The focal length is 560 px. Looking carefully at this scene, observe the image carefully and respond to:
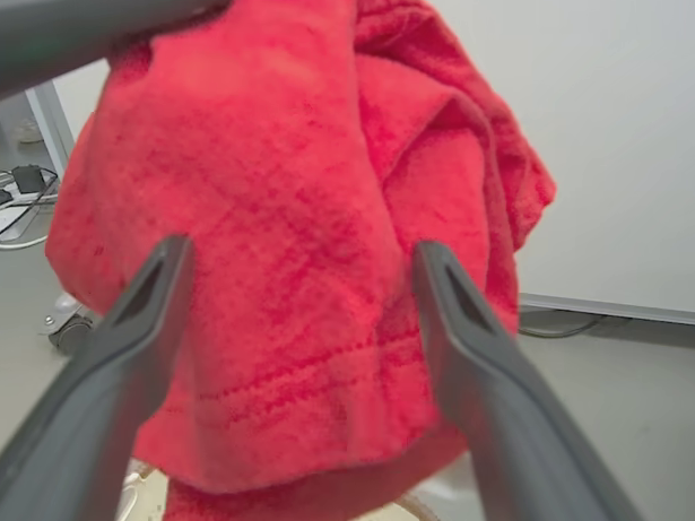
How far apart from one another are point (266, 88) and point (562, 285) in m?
0.70

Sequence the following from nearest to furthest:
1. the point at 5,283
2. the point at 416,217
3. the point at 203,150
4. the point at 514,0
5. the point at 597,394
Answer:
1. the point at 203,150
2. the point at 416,217
3. the point at 514,0
4. the point at 597,394
5. the point at 5,283

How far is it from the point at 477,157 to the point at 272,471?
0.08m

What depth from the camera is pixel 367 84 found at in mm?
120

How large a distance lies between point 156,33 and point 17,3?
0.086ft

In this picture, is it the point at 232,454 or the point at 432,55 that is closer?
the point at 232,454

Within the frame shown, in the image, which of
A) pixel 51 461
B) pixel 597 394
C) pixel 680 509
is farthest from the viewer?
pixel 597 394

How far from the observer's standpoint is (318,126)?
4.07 inches

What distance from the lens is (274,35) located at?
109 mm

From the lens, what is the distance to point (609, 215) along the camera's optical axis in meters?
0.67

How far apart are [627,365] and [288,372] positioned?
30.36 inches

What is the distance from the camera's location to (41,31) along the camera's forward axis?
9.2 cm

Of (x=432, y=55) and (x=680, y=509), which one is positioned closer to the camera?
(x=432, y=55)

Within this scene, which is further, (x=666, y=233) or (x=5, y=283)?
(x=5, y=283)

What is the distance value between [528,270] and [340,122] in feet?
2.21

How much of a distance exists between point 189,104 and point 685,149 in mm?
632

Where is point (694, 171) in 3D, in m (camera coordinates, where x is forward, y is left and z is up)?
(0.608, -0.371, 0.096)

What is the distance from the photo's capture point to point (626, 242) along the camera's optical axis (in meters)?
0.68

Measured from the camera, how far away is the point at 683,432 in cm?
67.9

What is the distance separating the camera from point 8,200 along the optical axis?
1.24 metres

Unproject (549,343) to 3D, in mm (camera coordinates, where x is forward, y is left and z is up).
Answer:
(806, -283, -115)

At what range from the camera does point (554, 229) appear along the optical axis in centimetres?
69.3

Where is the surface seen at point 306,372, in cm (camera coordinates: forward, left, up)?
(10.4, 0.8, -2.1)
